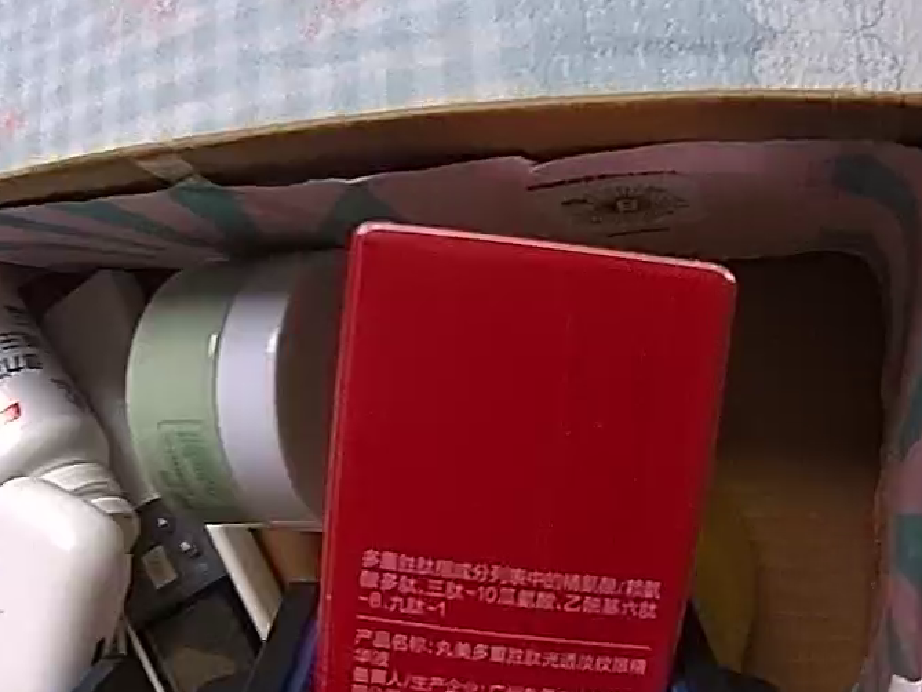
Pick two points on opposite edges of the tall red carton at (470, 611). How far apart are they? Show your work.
Real span ≈ 4.0 cm
Opposite edges: (323, 593), (675, 636)
Span in the image = √((675 - 323)² + (636 - 593)²) = 355 px
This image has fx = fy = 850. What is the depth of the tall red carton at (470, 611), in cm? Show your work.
Distance = focal length × real span / span in the image = 850 × 4.0 / 355 = 9.6 cm
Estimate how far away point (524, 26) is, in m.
0.221
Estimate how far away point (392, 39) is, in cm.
23.7
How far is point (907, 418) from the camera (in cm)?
14.7
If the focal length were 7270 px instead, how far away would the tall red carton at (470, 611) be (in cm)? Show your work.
Distance = focal length × real span / span in the image = 7270 × 4.0 / 355 = 81.9 cm
